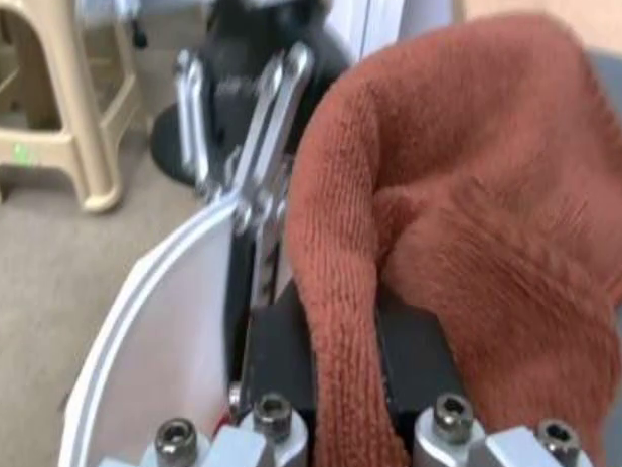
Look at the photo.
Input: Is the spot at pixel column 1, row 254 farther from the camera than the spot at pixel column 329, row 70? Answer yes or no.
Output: Yes
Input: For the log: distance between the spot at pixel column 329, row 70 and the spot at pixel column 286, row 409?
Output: 0.149 m
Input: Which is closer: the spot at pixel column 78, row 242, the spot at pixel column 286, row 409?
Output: The spot at pixel column 286, row 409
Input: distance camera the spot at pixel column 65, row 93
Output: 1.099 m
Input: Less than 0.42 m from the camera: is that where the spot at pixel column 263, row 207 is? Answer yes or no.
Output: Yes
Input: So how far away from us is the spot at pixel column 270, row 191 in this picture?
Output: 0.224 m
